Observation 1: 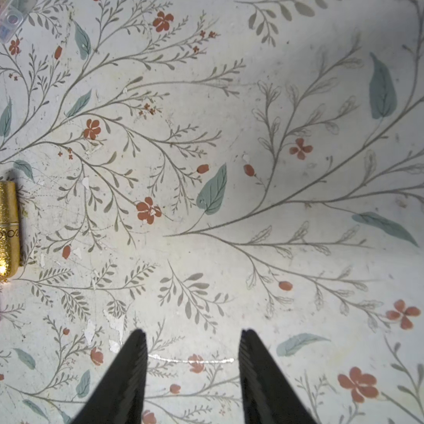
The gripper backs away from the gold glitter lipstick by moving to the right.
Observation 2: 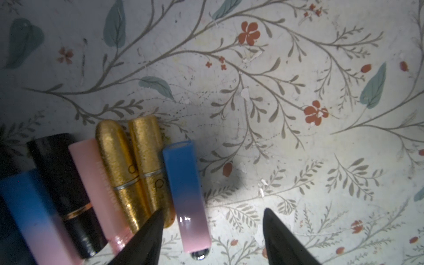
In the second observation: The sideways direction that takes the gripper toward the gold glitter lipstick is left.
